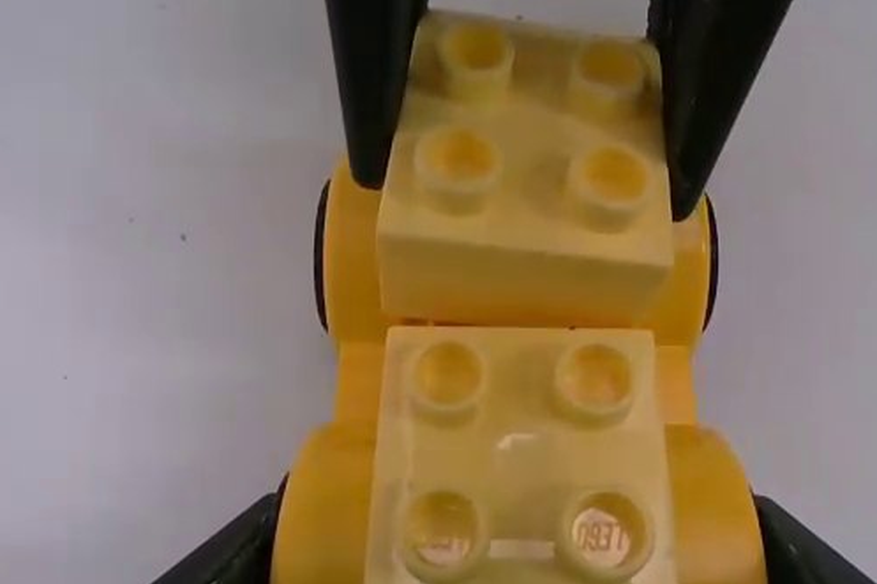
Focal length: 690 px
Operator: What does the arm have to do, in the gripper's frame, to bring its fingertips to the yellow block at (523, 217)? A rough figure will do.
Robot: right: 2 mm; up: 45 mm; forward: 5 mm
